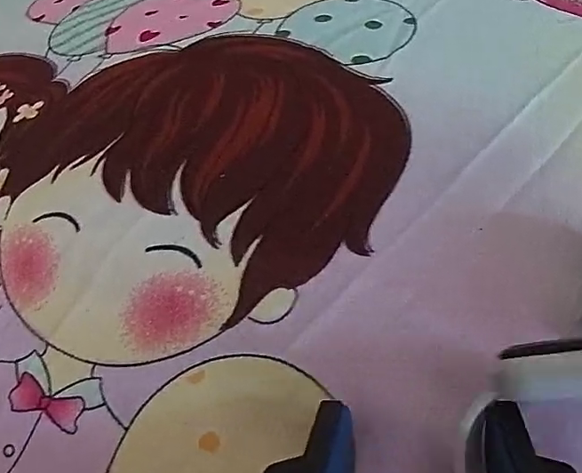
what depth is the surface at x=339, y=257 at
(Unit: cm) Return JSON.
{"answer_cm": 15.1}
Determine the distance from the surface at x=339, y=257 to the surface at x=491, y=252. (Unit: cm) Return JSON.
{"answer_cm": 4.3}
how far the surface at x=123, y=29 from the surface at x=529, y=319
(Unit: cm) Return JSON.
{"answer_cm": 21.7}
Please identify which of the surface at x=201, y=435 and the surface at x=123, y=29 is nearest the camera. Return JSON.
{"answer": "surface at x=201, y=435"}
